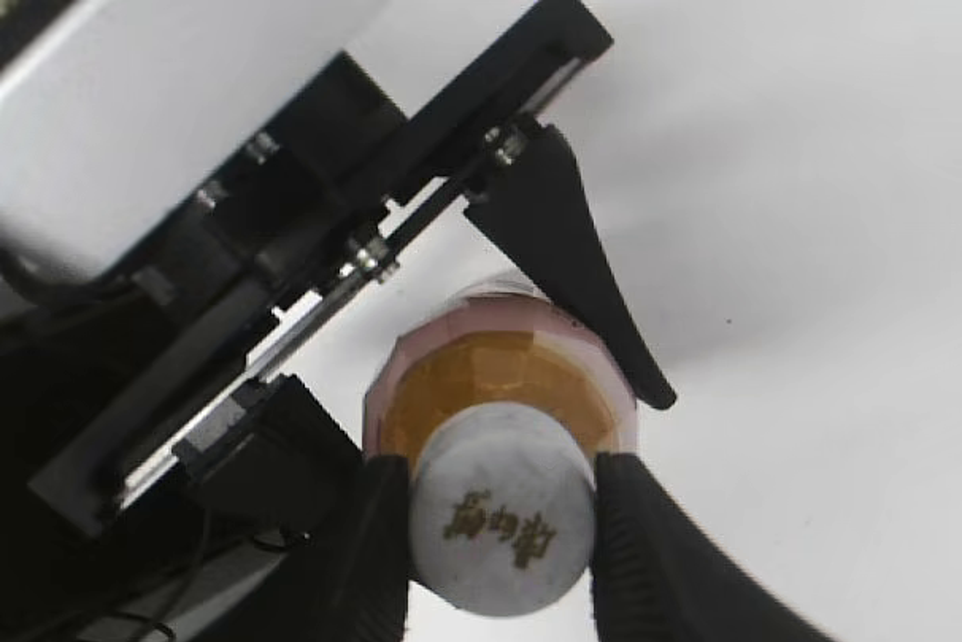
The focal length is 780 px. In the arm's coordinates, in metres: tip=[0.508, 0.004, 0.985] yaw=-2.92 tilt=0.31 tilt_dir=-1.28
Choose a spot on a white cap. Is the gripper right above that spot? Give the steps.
White cap: at (504, 509)
Going straight down, the gripper lands at: (504, 515)
Error right in the picture ≈ 0.001 m
Error up in the picture ≈ 0.003 m
Picture right, in the arm's axes = (cos(yaw), sin(yaw)) = (cos(-2.92), sin(-2.92)) = (-0.976, -0.220)
Picture up, in the arm's axes = (-sin(yaw), cos(yaw)) = (0.220, -0.976)
Move = error right × picture right + error up × picture up = 0.001 × (-0.976, -0.220) + 0.003 × (0.220, -0.976) = (0.000, -0.003) m
New position = tip + move = (0.508, 0.004) + (0.000, -0.003) = (0.508, 0.001) m
Distance to move = √(0.000² + (-0.003)²) = 0.003 m
Lined up (within 0.02 m)? 0.003 < 0.02, so yes
